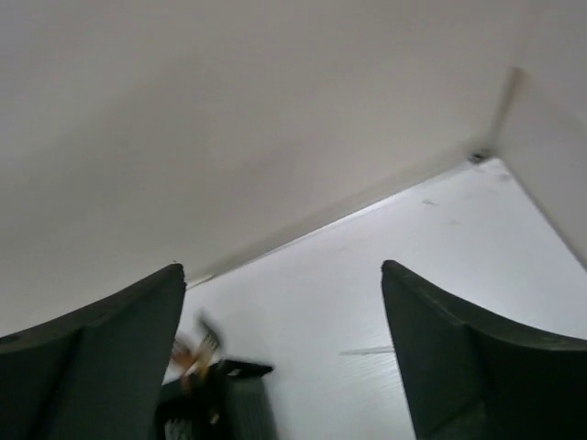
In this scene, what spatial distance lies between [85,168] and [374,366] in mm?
363

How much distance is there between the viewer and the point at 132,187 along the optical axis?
342 mm

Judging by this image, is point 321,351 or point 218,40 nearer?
point 218,40

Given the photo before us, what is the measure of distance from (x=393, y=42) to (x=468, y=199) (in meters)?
0.244

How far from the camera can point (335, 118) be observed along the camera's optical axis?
359mm

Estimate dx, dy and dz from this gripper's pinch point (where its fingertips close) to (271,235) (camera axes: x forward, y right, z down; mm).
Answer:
(363, -29, -2)

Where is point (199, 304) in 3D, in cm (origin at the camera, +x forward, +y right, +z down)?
(52.0, -13.8, 11.8)

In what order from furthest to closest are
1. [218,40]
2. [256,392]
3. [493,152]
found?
1. [493,152]
2. [256,392]
3. [218,40]

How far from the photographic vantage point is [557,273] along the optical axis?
401 millimetres

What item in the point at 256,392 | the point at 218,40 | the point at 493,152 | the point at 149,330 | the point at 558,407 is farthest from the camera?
the point at 493,152

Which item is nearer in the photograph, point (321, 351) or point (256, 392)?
point (256, 392)

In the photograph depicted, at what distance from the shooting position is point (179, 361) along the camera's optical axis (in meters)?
0.323

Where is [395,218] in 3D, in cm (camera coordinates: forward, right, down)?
(48.2, 13.4, -0.5)

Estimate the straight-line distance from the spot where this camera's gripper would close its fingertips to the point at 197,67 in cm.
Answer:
18.8

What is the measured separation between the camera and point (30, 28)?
20.9cm

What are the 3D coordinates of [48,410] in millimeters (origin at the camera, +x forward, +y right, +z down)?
(67, -46, 35)

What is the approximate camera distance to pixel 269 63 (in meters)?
0.282

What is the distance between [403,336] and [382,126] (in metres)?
0.314

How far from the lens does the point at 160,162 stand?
0.329m

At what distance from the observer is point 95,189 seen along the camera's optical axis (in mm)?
329

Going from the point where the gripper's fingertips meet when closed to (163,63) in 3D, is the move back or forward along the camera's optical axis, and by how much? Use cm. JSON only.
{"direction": "forward", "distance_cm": 10.4}

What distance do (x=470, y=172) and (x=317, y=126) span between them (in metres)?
0.242

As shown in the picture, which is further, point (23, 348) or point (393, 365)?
point (393, 365)

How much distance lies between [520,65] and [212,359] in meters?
0.415

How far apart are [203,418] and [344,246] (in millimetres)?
265

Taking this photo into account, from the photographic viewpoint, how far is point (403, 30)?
29.8cm

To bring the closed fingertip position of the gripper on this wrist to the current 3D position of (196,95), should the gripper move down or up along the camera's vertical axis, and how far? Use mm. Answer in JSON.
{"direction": "up", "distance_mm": 119}
